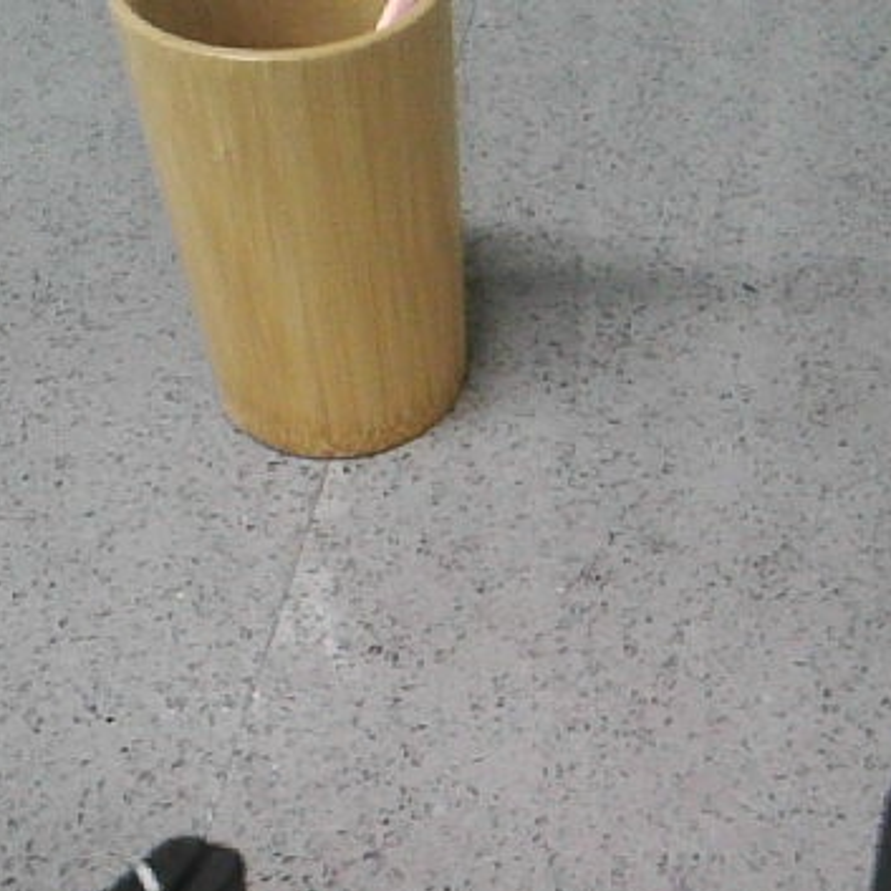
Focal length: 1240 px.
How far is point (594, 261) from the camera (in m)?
0.434
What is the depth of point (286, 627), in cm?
34.3
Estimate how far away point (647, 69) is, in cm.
50.3
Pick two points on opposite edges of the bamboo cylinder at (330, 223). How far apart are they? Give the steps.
Real size ≈ 7.5 cm
Edge pixels: (174, 230), (459, 219)
Size in the image = sqrt((459 - 174)^2 + (230 - 219)^2) = 285 px
